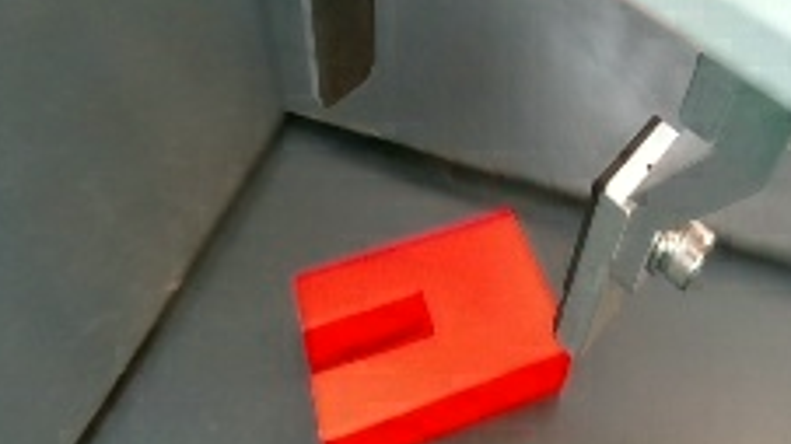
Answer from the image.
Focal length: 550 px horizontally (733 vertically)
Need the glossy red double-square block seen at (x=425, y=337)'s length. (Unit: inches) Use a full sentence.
From one end to the other, the glossy red double-square block seen at (x=425, y=337) is roughly 3.9 inches.
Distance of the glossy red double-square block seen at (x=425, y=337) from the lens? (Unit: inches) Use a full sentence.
Seen from the camera, the glossy red double-square block seen at (x=425, y=337) lies at a depth of 9.3 inches.
